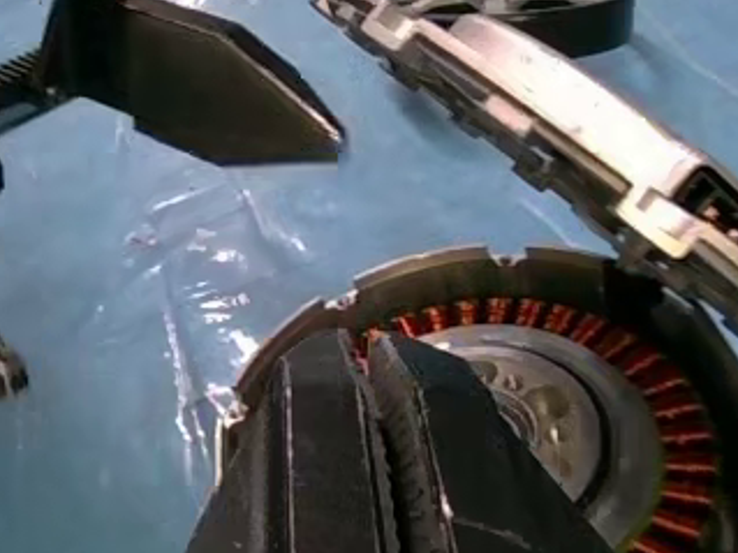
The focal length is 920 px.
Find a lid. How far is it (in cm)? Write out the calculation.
Location: (683, 223)
Opposite edges: (582, 217), (650, 121)
Size in the image = sqrt((650 - 582)^2 + (217 - 121)^2) = 118 px
True size: about 1.6 cm
Distance from the camera = focal length * true size / size in the image = 920 * 1.6 / 118 = 12.5 cm
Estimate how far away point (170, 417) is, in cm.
23.3
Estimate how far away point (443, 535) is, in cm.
6.4
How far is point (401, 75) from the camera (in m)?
0.149
